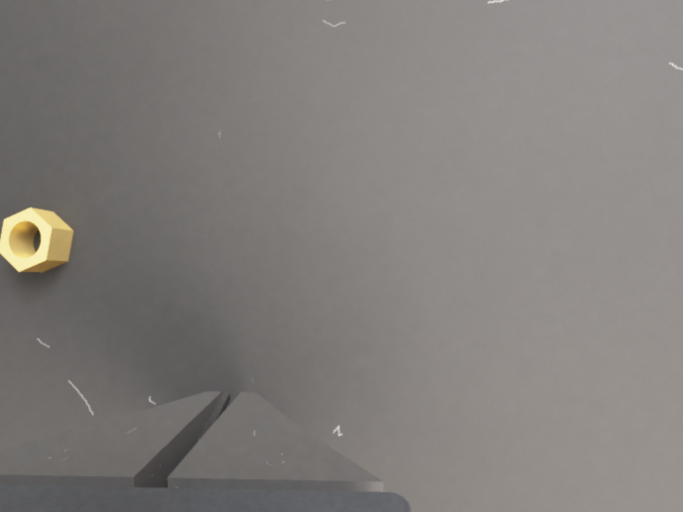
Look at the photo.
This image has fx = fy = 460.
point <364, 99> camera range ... 12 centimetres
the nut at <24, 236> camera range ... 14 centimetres
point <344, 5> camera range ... 13 centimetres
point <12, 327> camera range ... 14 centimetres
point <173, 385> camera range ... 13 centimetres
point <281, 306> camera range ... 12 centimetres
